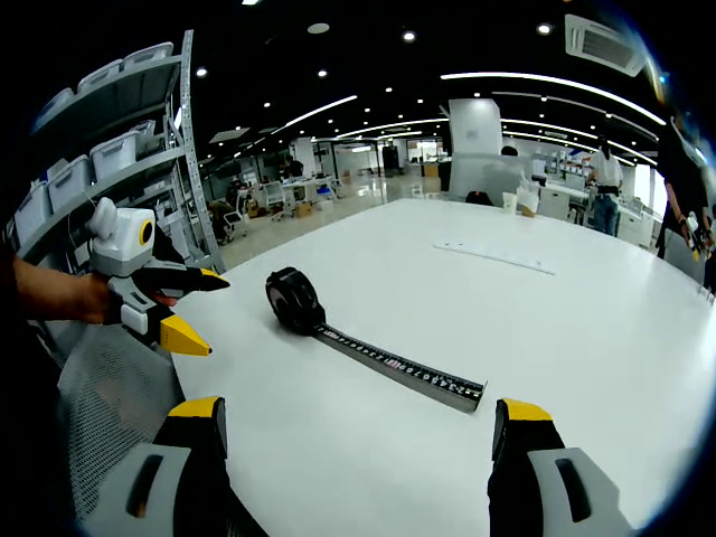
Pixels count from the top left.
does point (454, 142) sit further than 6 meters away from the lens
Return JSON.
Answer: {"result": false}
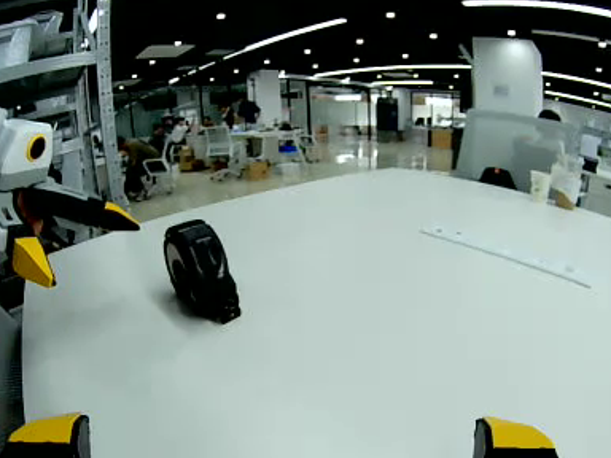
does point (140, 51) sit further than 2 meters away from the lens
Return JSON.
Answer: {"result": true}
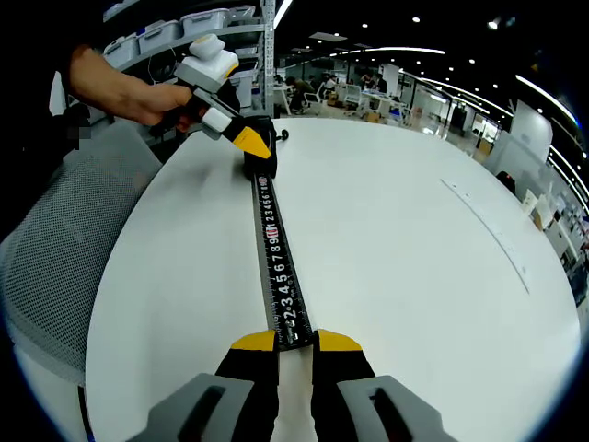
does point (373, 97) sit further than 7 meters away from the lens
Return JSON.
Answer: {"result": false}
